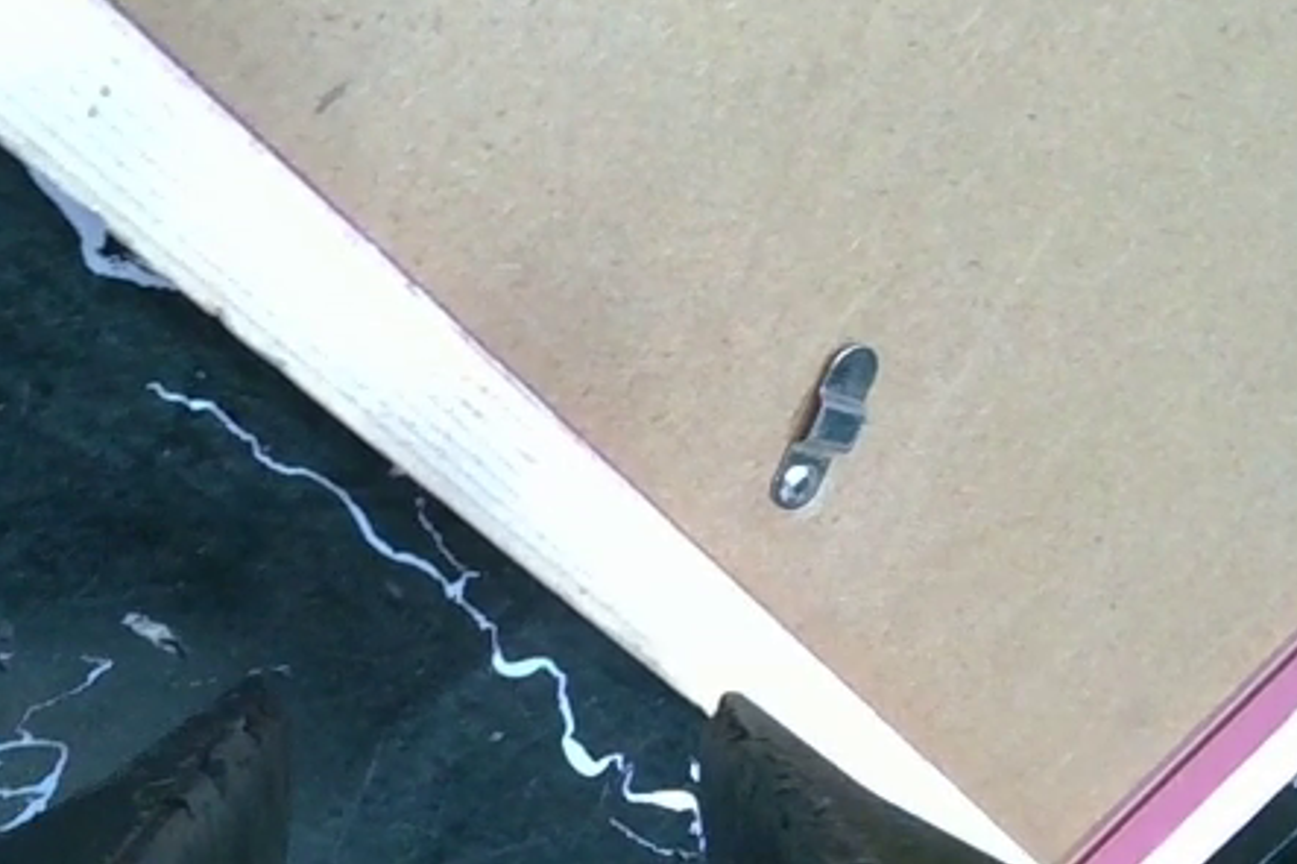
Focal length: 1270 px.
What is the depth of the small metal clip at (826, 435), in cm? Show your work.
Real size ≈ 2.3 cm
Endpoints: (791, 510), (868, 349)
Size in the image = √((868 - 791)² + (510 - 349)²) = 178 px
Depth = focal length × real size / size in the image = 1270 × 2.3 / 178 = 16.4 cm
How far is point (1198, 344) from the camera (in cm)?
18.1
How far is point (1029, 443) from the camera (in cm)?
17.9
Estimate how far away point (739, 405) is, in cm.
15.8
